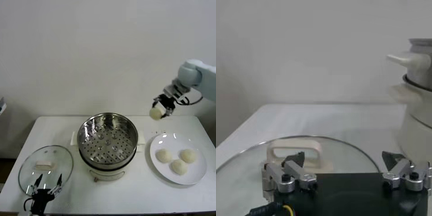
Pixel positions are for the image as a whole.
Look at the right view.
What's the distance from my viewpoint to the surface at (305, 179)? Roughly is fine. It's roughly 152 millimeters from the lens.
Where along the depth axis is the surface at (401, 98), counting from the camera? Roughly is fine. About 313 millimeters.
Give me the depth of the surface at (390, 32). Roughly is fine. Its depth is about 595 millimeters.
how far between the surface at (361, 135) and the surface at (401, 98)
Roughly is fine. My estimate is 175 millimeters.
